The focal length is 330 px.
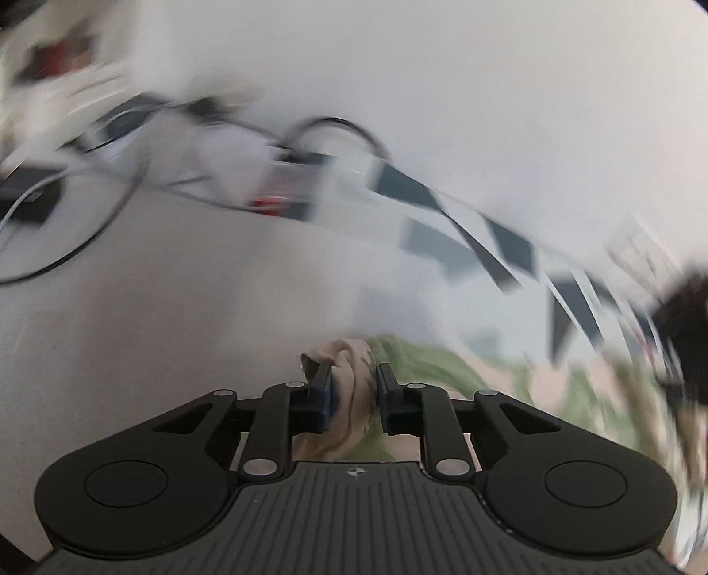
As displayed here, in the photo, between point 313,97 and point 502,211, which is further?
point 502,211

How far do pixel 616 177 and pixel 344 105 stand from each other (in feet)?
1.50

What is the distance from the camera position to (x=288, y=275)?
0.806 ft

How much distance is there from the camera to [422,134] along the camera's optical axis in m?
0.42

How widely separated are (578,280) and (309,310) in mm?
474

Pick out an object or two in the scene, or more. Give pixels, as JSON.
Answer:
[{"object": "garment", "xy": [354, 389]}]

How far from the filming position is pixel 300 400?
0.314 feet

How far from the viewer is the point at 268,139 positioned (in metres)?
0.37

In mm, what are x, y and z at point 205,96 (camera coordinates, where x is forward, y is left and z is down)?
(363, 206, -271)

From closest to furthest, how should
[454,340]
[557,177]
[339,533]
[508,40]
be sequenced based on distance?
[339,533]
[454,340]
[508,40]
[557,177]

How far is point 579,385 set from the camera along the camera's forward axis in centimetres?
28.6

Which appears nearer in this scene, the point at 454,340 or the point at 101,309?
the point at 101,309

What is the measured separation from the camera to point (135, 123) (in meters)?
0.30

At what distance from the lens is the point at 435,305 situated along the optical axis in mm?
282

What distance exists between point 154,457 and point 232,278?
177mm

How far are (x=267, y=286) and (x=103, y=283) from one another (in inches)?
4.70

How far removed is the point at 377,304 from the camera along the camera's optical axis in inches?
10.24

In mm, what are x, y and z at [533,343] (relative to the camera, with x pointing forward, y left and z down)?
(300, -181, 51)
